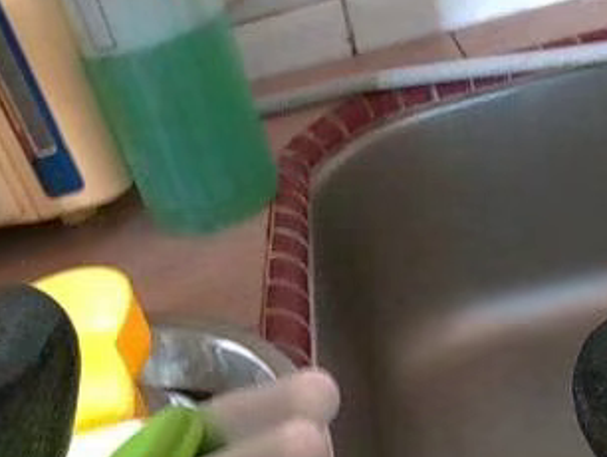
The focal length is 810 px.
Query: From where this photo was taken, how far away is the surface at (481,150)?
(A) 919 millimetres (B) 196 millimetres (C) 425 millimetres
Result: C
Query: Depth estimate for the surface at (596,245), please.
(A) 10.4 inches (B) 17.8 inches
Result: B
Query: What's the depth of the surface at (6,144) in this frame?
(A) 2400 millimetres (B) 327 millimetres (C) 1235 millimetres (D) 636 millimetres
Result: B
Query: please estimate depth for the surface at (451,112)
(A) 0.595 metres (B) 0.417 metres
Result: B
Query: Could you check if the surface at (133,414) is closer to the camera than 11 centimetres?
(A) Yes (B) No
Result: B
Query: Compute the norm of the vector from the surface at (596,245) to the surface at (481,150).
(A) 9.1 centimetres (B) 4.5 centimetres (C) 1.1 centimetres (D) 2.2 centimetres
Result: A
